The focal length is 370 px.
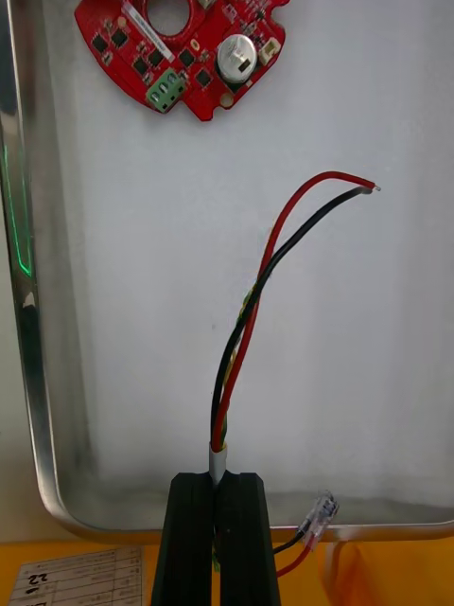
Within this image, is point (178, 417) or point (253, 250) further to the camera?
point (178, 417)

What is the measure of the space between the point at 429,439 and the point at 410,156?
16.3cm

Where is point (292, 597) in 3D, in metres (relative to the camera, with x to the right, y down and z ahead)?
(0.038, 0.153, 0.192)

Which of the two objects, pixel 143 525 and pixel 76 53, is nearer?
pixel 76 53

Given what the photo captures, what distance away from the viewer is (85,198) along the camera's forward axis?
0.180 metres

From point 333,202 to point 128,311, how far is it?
119 mm

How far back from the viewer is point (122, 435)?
0.706 ft

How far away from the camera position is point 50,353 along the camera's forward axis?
0.181 m

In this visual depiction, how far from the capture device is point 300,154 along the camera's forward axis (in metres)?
0.180

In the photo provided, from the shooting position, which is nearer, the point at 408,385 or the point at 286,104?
the point at 286,104

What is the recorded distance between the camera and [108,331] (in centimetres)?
19.9

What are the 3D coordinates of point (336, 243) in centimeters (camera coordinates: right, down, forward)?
(6.0, -3.0, 19.2)

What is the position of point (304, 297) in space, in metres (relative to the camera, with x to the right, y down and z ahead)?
(0.045, -0.003, 0.199)

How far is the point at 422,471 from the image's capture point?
228 millimetres

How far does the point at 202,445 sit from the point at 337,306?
0.111 meters

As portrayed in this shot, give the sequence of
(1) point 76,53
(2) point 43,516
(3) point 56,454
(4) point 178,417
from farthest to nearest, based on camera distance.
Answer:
(2) point 43,516
(4) point 178,417
(3) point 56,454
(1) point 76,53

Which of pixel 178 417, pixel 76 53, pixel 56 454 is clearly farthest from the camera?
pixel 178 417

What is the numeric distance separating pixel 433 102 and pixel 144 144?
13.9cm

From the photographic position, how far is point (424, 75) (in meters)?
0.173

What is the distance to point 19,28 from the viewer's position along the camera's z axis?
0.480 ft

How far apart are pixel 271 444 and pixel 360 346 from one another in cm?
7.7

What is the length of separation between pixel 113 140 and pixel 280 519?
0.718 feet

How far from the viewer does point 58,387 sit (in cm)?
19.0
